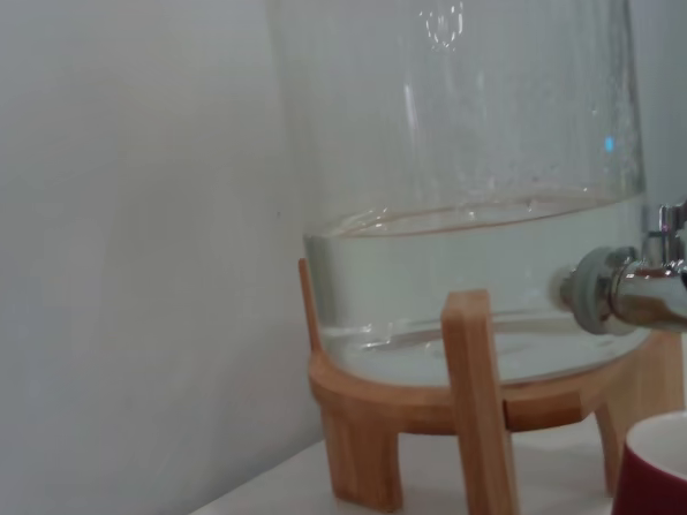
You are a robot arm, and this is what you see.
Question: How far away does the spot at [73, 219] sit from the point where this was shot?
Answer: 0.355 m.

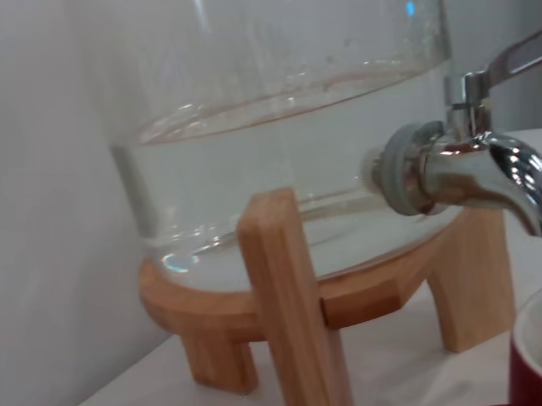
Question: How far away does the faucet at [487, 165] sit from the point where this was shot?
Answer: 0.190 m.

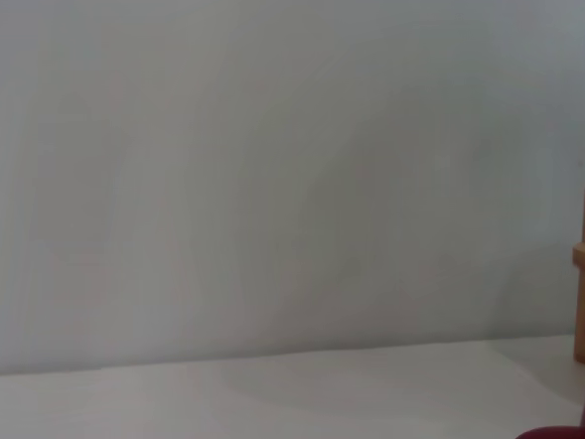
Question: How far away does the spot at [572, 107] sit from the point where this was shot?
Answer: 0.541 m.

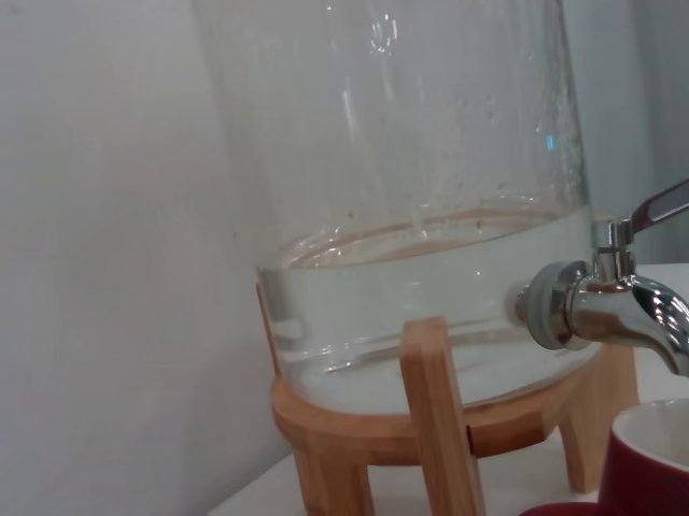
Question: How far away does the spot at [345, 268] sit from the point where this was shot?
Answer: 0.242 m.

